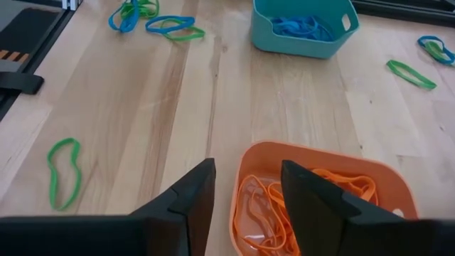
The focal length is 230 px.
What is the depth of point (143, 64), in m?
0.315
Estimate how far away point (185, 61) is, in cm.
32.8
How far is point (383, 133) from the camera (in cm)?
30.4
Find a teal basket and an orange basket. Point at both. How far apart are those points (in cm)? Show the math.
Teal basket: pixel (330, 11), depth ≈ 37.6 cm
Orange basket: pixel (266, 153), depth ≈ 21.7 cm
Offset across the image ≈ 25.6 cm
Depth offset = 37.6 - 21.7 = 15.9 cm
Total distance = √(offset across the image² + depth offset²) = √(25.6² + 15.9²) = 30.1 cm
